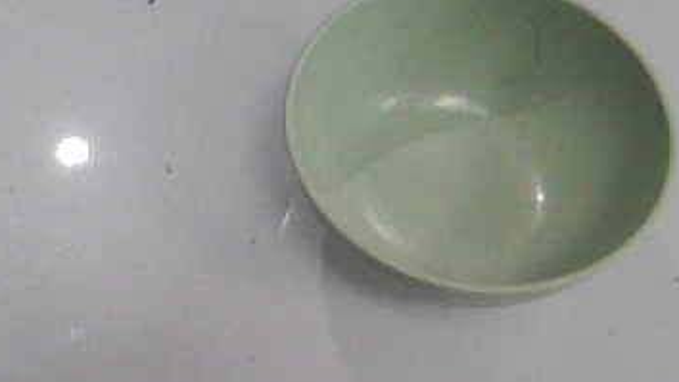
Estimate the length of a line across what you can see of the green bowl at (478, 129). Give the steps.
Real size ≈ 13.7 cm
Edges: (294, 73), (662, 195)
Apparent size = √((662 − 294)² + (195 − 73)²) = 388 px
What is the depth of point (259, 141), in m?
0.40
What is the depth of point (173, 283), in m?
0.37
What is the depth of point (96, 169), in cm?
38.9
